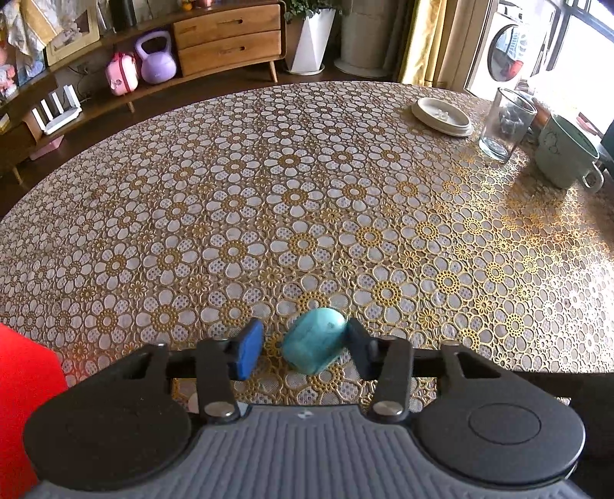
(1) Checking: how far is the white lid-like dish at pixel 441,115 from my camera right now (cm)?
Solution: The depth is 30.6 cm.
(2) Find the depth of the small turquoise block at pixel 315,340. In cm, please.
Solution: Somewhere near 14.5 cm.
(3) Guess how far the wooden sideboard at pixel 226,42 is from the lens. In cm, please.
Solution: Maybe 103.1 cm.
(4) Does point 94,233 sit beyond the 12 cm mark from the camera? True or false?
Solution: true
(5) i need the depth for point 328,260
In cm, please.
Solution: 19.7 cm or so.
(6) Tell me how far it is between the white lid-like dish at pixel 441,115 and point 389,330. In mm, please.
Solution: 291 mm
